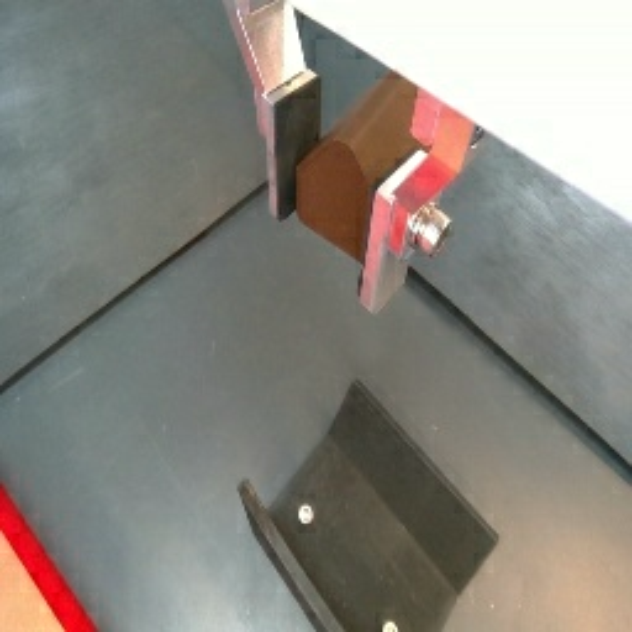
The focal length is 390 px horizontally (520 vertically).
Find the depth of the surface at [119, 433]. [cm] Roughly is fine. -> Roughly 30 cm from the viewpoint.
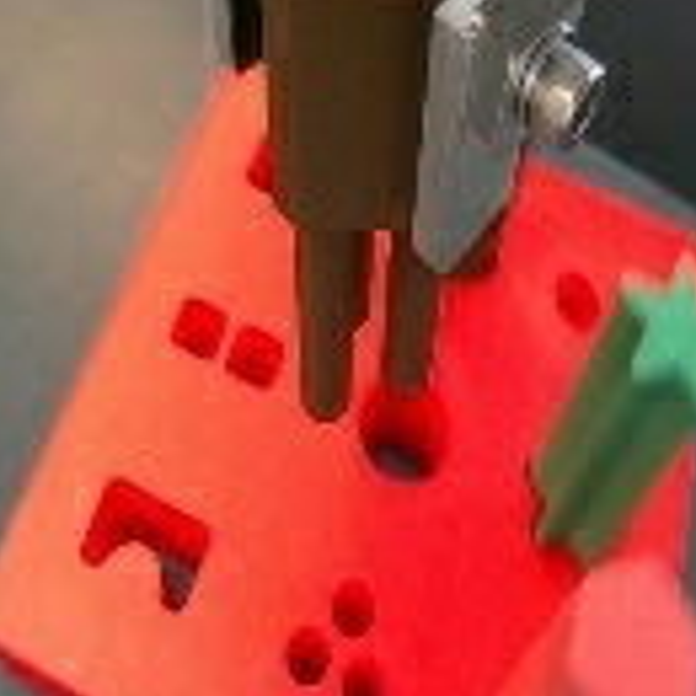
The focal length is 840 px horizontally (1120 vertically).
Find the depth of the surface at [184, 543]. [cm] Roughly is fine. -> Roughly 32 cm from the viewpoint.
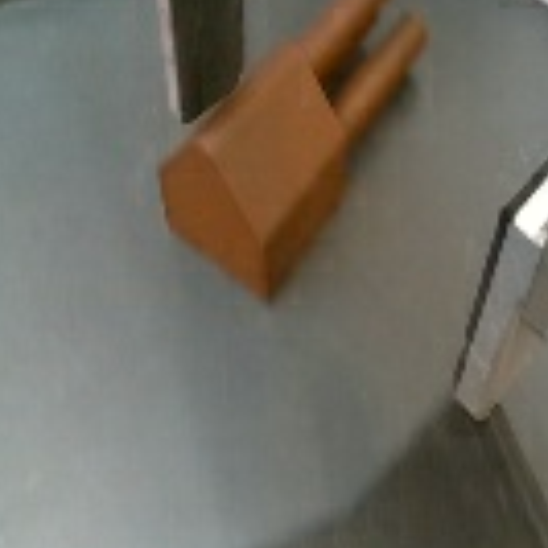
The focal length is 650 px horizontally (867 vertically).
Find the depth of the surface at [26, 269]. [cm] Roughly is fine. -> Roughly 20 cm from the viewpoint.
